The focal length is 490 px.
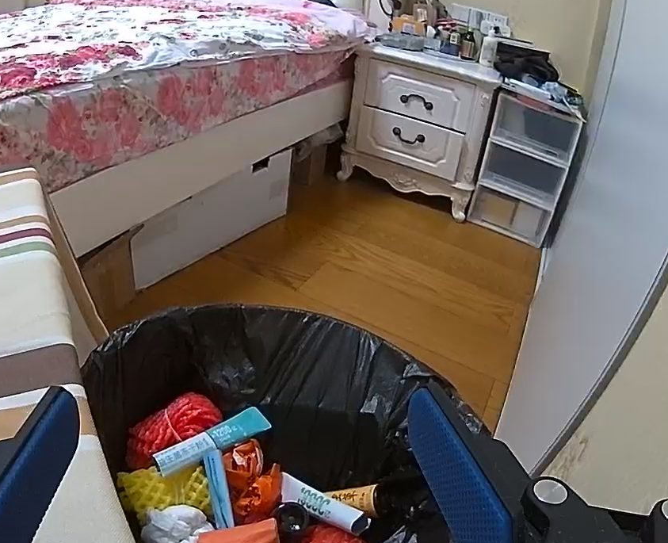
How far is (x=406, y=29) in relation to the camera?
1791mm

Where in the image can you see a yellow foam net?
[157, 487]

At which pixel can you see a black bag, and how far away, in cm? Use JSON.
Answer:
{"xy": [323, 357], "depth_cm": 37.4}

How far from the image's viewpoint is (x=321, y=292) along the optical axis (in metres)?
1.330

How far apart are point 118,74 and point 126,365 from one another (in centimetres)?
71.1

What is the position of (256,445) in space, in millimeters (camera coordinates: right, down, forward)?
(-53, 127, 339)

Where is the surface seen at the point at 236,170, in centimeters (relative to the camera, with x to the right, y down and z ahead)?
(-26.6, -28.0, 131.8)

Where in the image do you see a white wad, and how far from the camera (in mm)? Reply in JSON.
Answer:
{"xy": [177, 529], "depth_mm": 265}

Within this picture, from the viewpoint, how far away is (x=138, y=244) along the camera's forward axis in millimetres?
1120

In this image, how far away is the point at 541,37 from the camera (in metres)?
1.721

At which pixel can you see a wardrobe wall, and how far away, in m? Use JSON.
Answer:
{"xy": [640, 151], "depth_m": 0.578}

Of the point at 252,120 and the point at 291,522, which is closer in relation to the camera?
the point at 291,522

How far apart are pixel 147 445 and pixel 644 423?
360 mm

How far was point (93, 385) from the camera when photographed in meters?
0.296

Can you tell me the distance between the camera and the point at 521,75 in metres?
1.548

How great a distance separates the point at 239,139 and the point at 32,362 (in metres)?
1.142

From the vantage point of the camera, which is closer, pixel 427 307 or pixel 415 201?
pixel 427 307

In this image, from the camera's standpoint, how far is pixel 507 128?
1.626m

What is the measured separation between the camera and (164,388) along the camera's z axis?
0.356 m

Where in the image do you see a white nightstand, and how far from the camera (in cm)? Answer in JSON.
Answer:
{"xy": [426, 119], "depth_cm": 167.3}

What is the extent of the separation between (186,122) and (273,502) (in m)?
0.927

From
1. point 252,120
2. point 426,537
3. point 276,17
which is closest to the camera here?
point 426,537
